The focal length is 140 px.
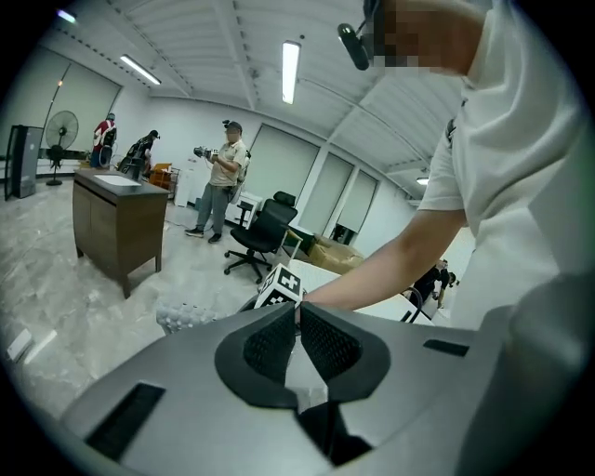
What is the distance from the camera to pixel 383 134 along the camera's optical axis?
2081 millimetres

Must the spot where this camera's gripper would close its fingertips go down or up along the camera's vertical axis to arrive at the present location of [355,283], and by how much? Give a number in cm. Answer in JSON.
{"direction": "down", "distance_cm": 3.8}

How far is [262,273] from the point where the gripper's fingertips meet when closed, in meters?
1.806

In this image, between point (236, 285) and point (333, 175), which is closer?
point (236, 285)

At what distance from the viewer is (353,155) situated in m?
3.238

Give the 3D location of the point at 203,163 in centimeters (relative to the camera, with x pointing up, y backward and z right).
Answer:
(177.0, -281.6, -228.5)

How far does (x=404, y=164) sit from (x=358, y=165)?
1170mm

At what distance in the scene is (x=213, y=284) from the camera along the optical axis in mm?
1211

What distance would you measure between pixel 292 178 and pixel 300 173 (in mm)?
242

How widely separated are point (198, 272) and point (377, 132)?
3.597 meters

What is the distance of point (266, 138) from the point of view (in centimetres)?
306.0

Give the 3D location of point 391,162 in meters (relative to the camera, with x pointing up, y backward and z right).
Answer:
(1.803, -2.823, 2.309)

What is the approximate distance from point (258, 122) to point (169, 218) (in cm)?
296.5

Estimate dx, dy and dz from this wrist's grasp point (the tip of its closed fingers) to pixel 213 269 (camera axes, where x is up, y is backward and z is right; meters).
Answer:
(-0.322, -1.313, -0.952)

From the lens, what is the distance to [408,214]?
3704 mm

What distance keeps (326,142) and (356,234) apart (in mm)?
2579

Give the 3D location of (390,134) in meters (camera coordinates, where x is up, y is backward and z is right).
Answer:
(1.879, -1.972, 1.728)

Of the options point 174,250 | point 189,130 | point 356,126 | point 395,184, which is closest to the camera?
point 174,250

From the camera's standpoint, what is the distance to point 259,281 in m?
1.540

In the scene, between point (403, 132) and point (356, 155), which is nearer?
point (403, 132)

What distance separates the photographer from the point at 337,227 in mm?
3781

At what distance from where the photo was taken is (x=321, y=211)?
140.78 inches

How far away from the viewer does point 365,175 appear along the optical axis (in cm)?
344.1

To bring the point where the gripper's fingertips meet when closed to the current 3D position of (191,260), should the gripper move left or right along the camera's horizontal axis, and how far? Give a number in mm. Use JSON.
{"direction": "left", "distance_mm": 1201}

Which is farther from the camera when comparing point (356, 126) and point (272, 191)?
point (272, 191)

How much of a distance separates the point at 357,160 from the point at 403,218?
226.4cm

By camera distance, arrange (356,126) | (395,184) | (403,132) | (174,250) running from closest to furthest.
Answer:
(174,250)
(403,132)
(356,126)
(395,184)
